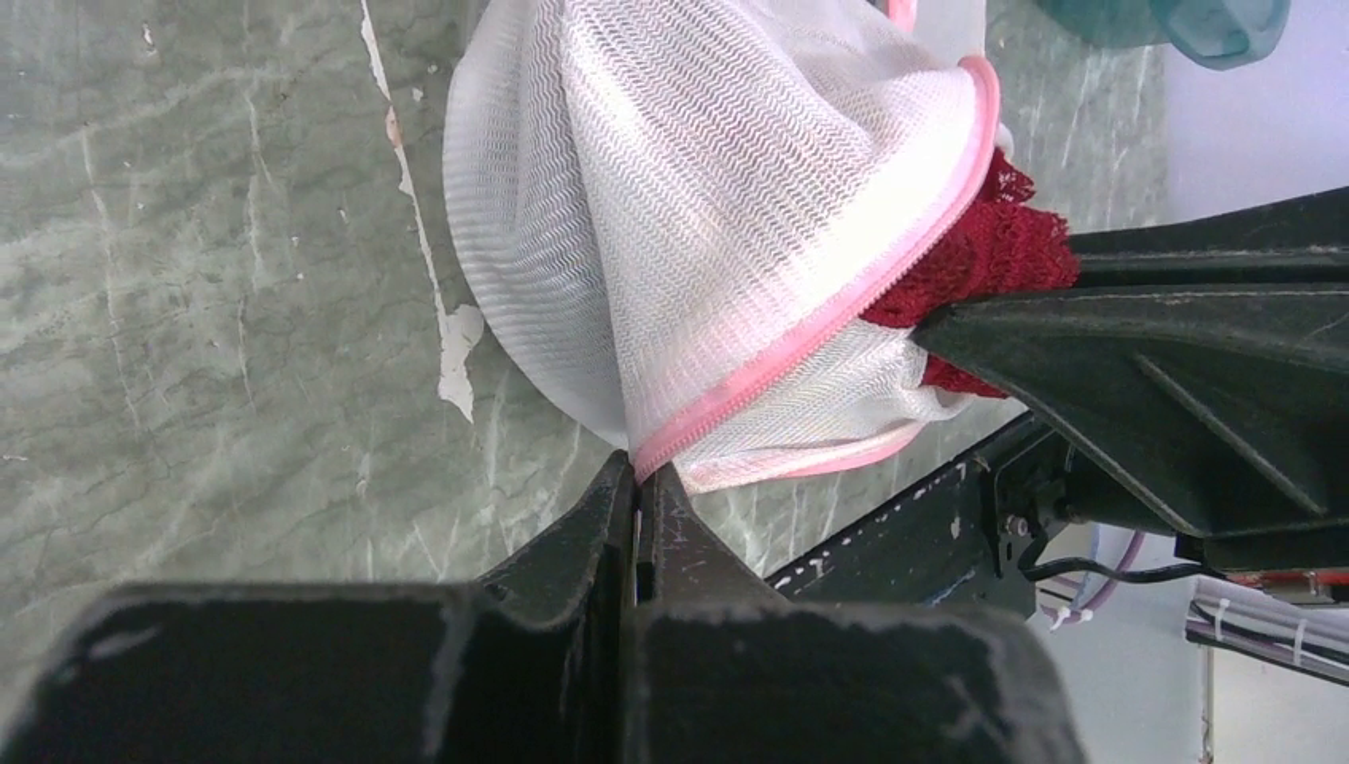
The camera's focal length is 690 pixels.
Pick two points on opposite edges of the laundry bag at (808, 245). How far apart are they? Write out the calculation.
Physical span: about 13.8 cm
Edges: (455, 245), (1063, 245)
Span in the image = 1063 - 455 = 608 px
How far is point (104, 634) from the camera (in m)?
0.03
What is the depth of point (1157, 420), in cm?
13.7
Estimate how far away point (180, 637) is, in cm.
3.3
